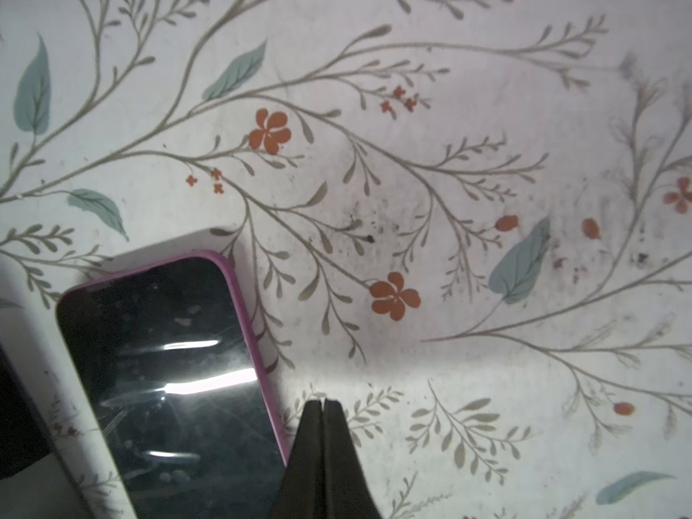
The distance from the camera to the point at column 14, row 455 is 113 mm.
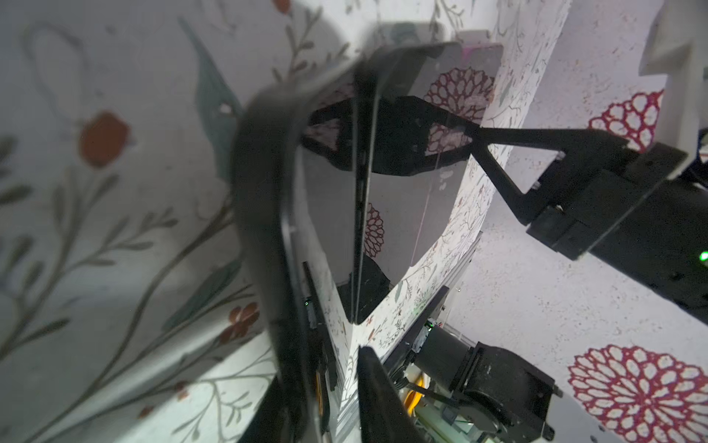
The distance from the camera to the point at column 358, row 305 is 147 mm.
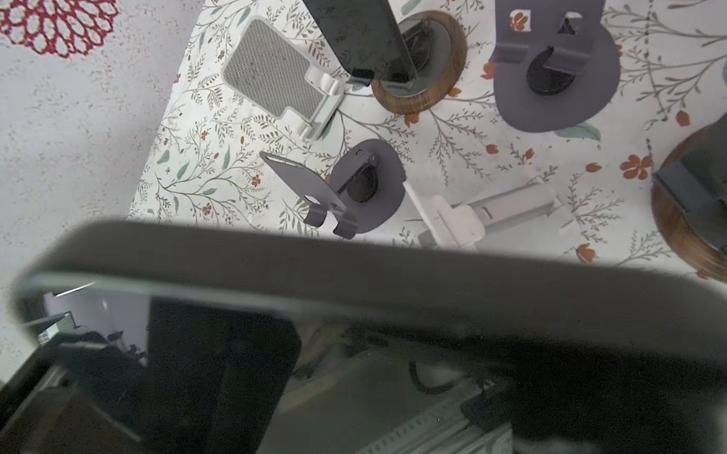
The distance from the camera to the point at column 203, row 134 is 485 mm.
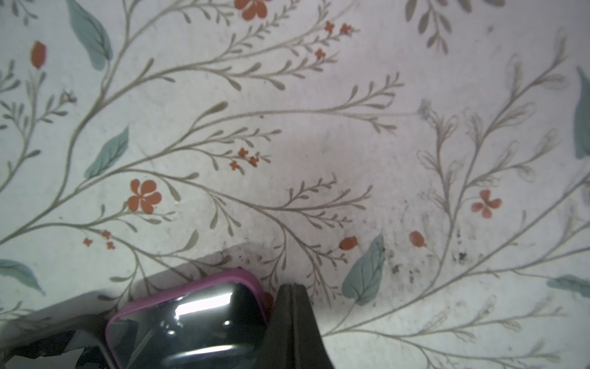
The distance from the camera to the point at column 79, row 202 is 93 mm.
